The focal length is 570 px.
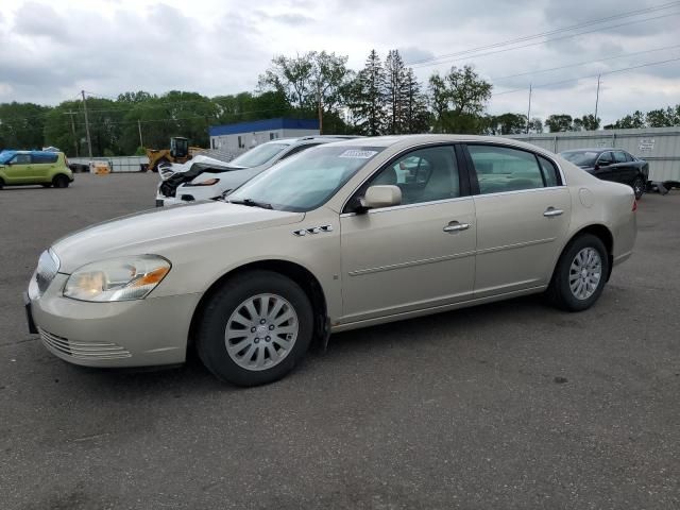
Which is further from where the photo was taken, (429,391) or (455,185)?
(455,185)

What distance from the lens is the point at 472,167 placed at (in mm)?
4445

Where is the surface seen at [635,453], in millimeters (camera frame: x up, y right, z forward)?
(-974, 1454, 2795)

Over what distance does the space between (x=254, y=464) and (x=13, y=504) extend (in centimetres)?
103

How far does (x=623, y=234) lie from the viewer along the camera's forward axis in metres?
5.26

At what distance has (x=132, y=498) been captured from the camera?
8.13 feet

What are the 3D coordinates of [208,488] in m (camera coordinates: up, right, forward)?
(-1.04, -0.59, 2.54)

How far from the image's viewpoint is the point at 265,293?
3.52 m

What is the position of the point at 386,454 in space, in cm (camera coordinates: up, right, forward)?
(-98, 23, 281)

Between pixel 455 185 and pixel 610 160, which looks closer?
pixel 455 185

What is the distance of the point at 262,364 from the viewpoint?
358 cm

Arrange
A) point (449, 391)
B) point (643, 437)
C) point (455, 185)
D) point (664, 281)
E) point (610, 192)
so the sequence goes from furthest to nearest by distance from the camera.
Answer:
point (664, 281) > point (610, 192) > point (455, 185) > point (449, 391) > point (643, 437)

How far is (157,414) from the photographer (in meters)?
3.25

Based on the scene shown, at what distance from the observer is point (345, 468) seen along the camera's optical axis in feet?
8.85

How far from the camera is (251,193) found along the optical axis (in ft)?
14.8

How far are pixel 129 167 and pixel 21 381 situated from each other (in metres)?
64.2

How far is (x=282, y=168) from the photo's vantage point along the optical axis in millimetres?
4777

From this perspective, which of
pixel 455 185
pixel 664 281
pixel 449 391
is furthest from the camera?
pixel 664 281

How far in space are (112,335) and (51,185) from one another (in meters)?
25.3

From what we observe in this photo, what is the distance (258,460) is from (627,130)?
2311 centimetres

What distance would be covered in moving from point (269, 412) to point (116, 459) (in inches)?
33.0

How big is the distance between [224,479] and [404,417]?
3.48ft
